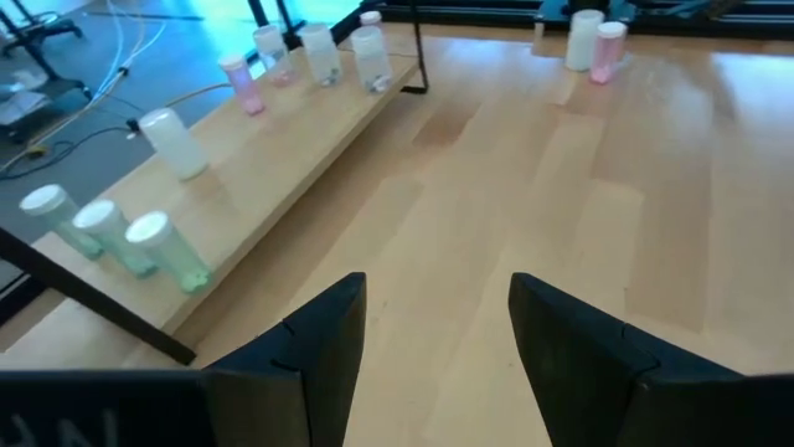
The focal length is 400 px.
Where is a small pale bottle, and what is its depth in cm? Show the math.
Location: (47, 204)
Edge pixels: (56, 234), (77, 206)
Span in pixels = √((77 − 56)² + (234 − 206)²) = 35 px
Actual span ≈ 2.7 cm
Distance from the camera = focal length × actual span ÷ span in pixels = 400 × 2.7 ÷ 35 = 30.9 cm
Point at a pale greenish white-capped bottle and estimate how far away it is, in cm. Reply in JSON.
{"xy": [153, 234], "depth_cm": 25.1}
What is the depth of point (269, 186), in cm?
36.4
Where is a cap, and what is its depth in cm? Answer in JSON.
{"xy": [101, 215], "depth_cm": 27.4}
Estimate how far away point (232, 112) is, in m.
0.470
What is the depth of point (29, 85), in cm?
282.4
